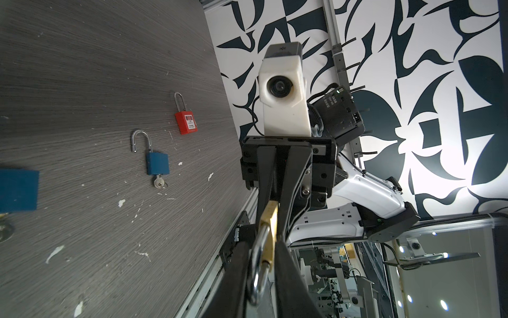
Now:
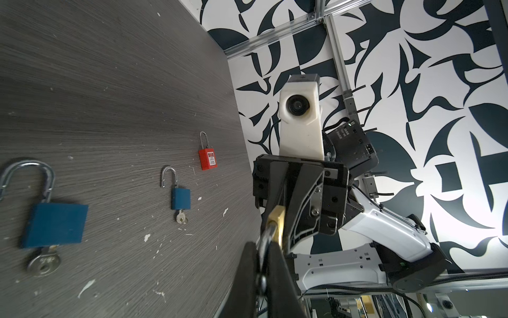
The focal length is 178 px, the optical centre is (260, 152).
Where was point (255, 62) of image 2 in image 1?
[236, 14]
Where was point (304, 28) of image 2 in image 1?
out of view
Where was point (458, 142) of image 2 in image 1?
[444, 98]
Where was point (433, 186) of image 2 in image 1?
[414, 143]
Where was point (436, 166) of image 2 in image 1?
[420, 123]
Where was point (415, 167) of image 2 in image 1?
[400, 125]
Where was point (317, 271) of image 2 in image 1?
[302, 227]
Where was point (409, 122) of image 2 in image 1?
[398, 79]
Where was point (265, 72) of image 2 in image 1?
[247, 25]
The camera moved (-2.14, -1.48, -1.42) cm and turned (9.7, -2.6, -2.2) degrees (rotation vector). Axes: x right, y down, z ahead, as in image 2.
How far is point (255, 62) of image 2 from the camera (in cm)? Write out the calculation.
Same point in image 1: (236, 14)
Lens distortion: small, but non-square pixels can throw off triangulation
Estimated depth ≈ 81.0 cm
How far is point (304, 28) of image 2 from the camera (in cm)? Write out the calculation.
Same point in image 1: out of view, so can't triangulate
Estimated depth ≈ 75.3 cm
